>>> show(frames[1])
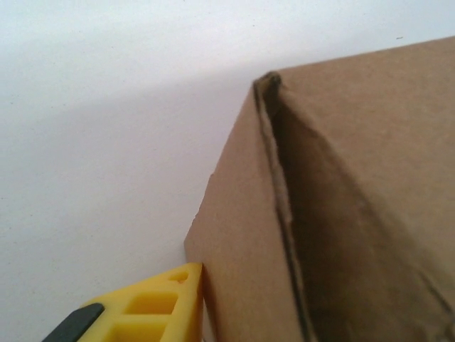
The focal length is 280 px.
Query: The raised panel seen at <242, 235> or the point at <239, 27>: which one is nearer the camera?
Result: The raised panel seen at <242, 235>.
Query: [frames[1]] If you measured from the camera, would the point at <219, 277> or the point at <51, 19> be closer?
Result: The point at <219, 277>.
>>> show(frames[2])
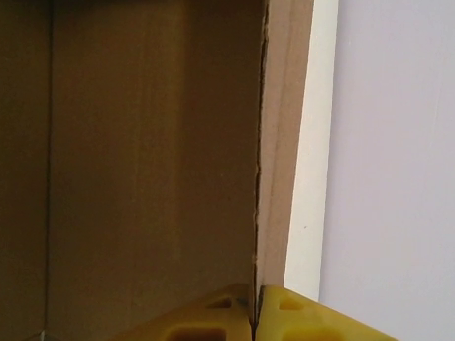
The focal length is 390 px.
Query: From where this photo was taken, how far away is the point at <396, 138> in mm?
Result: 438 mm.
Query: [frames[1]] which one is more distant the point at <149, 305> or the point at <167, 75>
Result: The point at <167, 75>.
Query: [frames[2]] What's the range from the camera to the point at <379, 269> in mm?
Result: 485 mm.
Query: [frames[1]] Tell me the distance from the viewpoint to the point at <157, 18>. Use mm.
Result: 170 mm.
